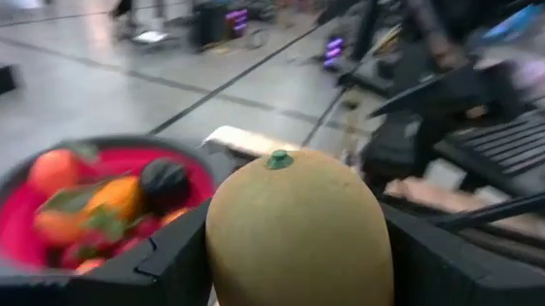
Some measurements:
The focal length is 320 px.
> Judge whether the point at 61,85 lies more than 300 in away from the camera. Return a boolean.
false
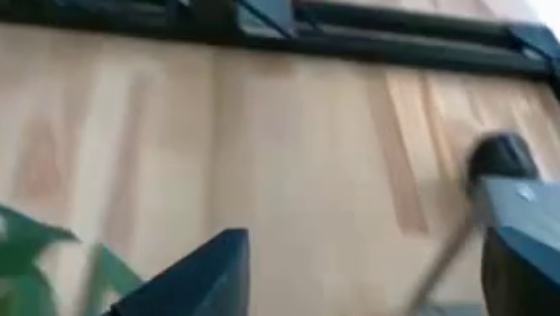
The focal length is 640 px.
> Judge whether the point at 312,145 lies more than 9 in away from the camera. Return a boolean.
true
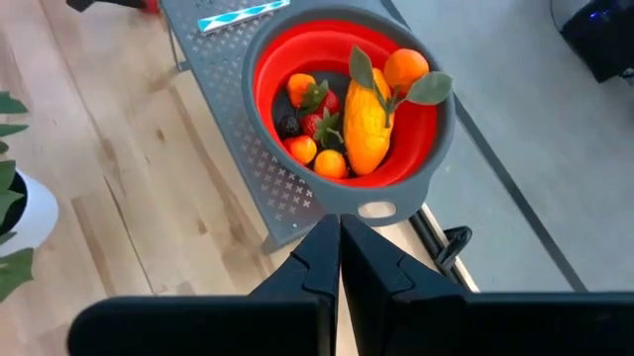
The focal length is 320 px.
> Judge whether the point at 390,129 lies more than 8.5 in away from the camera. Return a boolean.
true
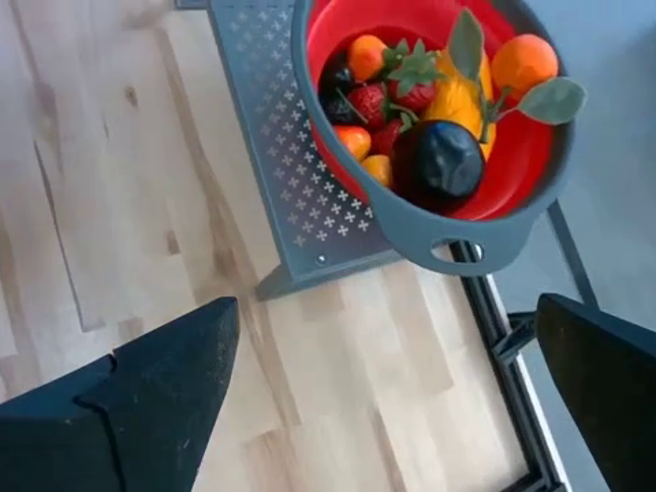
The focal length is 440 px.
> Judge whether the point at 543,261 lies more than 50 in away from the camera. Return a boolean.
true
